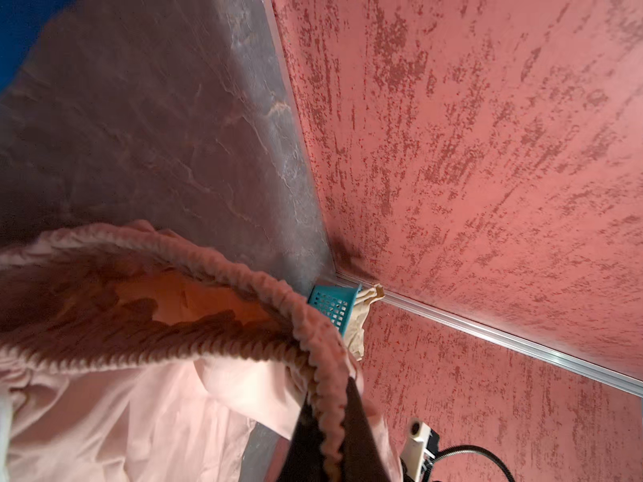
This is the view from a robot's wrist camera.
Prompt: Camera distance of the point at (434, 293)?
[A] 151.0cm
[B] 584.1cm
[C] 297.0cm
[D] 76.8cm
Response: D

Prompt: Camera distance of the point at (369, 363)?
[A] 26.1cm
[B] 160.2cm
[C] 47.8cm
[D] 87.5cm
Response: D

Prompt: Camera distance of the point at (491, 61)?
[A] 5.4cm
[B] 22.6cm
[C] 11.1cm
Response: B

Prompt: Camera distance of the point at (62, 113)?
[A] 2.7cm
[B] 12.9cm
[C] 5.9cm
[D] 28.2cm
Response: B

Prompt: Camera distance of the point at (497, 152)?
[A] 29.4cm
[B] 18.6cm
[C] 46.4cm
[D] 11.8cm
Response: A

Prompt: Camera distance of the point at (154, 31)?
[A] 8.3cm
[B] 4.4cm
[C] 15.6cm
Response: C

